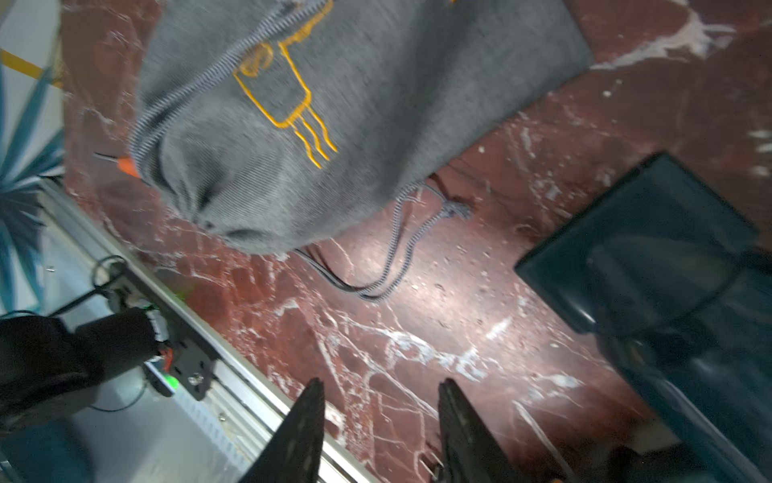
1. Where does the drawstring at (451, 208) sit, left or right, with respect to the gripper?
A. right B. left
A
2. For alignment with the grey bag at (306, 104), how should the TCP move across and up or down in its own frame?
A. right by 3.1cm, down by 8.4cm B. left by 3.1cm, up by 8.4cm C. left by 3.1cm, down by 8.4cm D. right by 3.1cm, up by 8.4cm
B
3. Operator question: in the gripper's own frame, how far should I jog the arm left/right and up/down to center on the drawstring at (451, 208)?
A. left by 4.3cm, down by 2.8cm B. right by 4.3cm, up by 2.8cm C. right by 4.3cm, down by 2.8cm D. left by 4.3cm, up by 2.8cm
B
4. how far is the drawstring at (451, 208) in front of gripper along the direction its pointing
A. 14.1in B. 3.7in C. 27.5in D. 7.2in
B
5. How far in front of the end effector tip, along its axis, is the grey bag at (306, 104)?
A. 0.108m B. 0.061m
B
